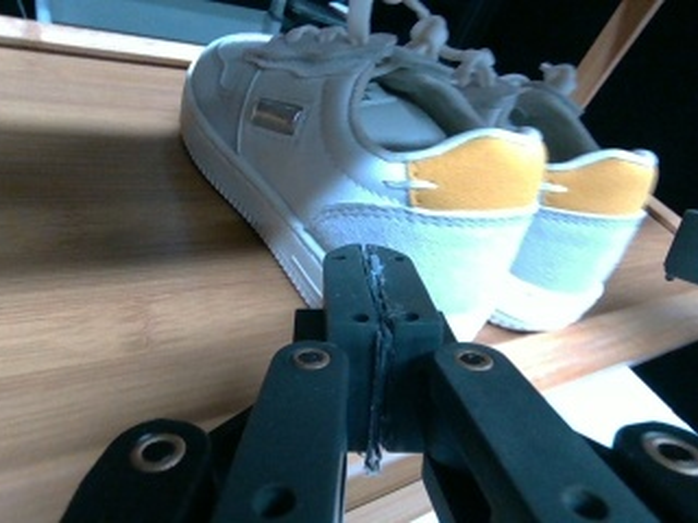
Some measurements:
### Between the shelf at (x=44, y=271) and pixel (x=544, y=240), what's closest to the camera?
the shelf at (x=44, y=271)

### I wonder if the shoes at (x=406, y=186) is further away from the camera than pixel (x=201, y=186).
no

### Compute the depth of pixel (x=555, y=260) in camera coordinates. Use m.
0.159 m

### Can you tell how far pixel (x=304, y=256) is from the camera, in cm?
14.2 cm

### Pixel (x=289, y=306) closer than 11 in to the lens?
yes

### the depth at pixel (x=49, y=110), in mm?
173 mm

